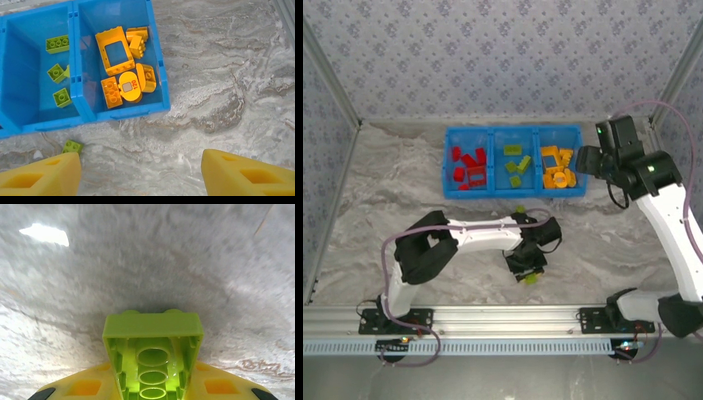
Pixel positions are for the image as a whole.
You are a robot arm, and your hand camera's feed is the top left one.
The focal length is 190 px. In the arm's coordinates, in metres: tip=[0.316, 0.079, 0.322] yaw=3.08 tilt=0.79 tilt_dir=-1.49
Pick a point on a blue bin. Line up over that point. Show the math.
Blue bin: pixel (129, 112)
Where the gripper would land: (162, 156)
Gap right in the picture ~ -0.056 m
Gap up in the picture ~ 0.079 m
Picture right, in the arm's axes = (cos(yaw), sin(yaw)) = (cos(3.08), sin(3.08)) = (-0.998, 0.062)
Picture up, in the arm's axes = (-sin(yaw), cos(yaw)) = (-0.062, -0.998)
Move = gap right * picture right + gap up * picture up = -0.056 * (-0.998, 0.062) + 0.079 * (-0.062, -0.998) = (0.051, -0.082) m
New position = tip + move = (0.316, 0.079) + (0.051, -0.082) = (0.367, -0.003) m
Distance to move = sqrt(0.051**2 + (-0.082)**2) = 0.097 m
Lined up before the move (within 0.02 m)? 0.097 >= 0.02, so no
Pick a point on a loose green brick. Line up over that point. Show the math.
Loose green brick: pixel (72, 147)
Where the gripper would land: (162, 156)
Gap right in the picture ~ -0.179 m
Gap up in the picture ~ 0.020 m
Picture right, in the arm's axes = (cos(yaw), sin(yaw)) = (cos(3.08), sin(3.08)) = (-0.998, 0.062)
Picture up, in the arm's axes = (-sin(yaw), cos(yaw)) = (-0.062, -0.998)
Move = gap right * picture right + gap up * picture up = -0.179 * (-0.998, 0.062) + 0.020 * (-0.062, -0.998) = (0.177, -0.031) m
New position = tip + move = (0.316, 0.079) + (0.177, -0.031) = (0.493, 0.048) m
Distance to move = sqrt(0.177**2 + (-0.031)**2) = 0.180 m
Lined up before the move (within 0.02 m)? 0.180 >= 0.02, so no
